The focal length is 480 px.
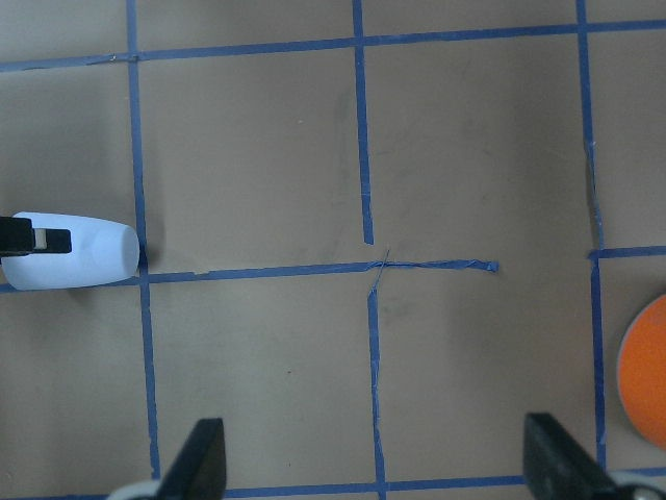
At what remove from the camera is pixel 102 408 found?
527 mm

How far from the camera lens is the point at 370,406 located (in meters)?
0.52

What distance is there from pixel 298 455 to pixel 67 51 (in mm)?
503

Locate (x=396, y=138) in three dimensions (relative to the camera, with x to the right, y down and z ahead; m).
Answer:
(0.067, -0.121, 0.514)

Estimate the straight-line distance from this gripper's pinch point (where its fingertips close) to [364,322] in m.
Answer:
0.36

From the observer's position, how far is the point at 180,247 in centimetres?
52.2

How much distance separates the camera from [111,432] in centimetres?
52.8

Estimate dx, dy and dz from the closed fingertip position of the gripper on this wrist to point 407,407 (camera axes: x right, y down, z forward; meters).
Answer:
(0.066, 0.110, 0.360)

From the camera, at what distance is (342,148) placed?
515 millimetres

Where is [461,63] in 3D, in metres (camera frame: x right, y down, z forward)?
(0.134, -0.200, 0.511)

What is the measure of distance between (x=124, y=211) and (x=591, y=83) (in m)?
0.52

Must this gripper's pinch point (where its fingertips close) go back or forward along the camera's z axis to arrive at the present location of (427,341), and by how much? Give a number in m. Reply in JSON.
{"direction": "forward", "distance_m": 0.358}

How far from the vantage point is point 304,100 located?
515 mm

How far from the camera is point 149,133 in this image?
519 millimetres

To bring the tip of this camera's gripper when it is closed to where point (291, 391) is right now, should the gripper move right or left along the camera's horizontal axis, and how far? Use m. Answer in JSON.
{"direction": "left", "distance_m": 0.058}

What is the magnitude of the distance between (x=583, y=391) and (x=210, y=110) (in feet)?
1.64

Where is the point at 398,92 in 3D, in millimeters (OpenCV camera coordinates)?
(68, -169, 513)

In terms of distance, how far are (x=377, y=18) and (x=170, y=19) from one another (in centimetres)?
22.1

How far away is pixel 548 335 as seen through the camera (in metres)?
0.52

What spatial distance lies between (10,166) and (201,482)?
1.754ft

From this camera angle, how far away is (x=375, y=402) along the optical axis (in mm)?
521
